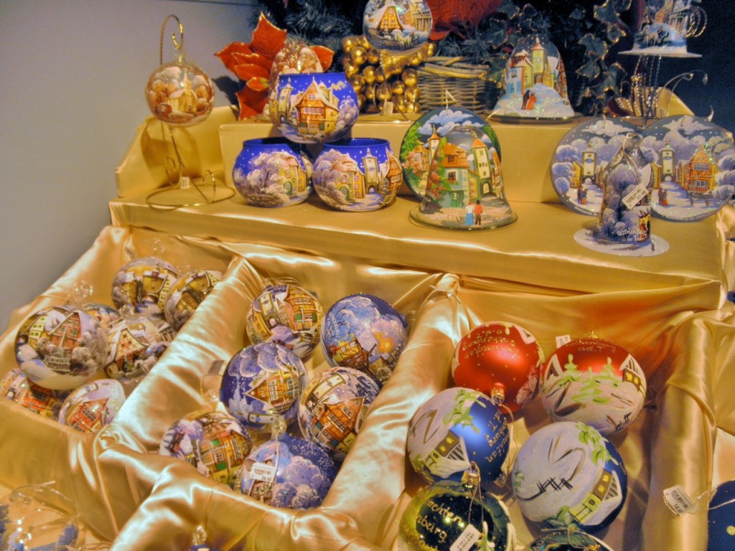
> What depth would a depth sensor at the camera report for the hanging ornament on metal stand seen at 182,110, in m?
0.917
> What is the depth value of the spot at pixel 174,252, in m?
0.956
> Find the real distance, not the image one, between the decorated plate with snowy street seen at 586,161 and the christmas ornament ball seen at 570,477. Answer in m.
0.375
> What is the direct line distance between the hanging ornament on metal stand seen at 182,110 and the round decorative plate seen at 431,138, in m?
0.286
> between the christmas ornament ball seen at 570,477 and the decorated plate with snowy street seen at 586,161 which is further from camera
decorated plate with snowy street
